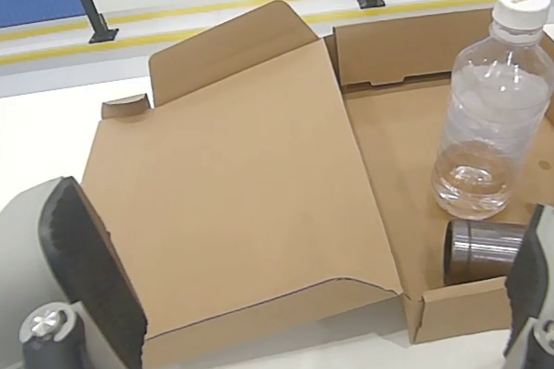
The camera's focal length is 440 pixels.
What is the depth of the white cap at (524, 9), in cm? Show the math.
Physical size ≈ 2.9 cm
Edges: (495, 5), (548, 13)
Apparent size = sqrt((548 - 495)^2 + (13 - 5)^2) = 54 px
Depth = focal length * physical size / apparent size = 440 * 2.9 / 54 = 23.6 cm
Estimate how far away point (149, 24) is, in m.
2.301
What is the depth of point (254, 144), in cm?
39.2
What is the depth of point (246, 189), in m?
0.362
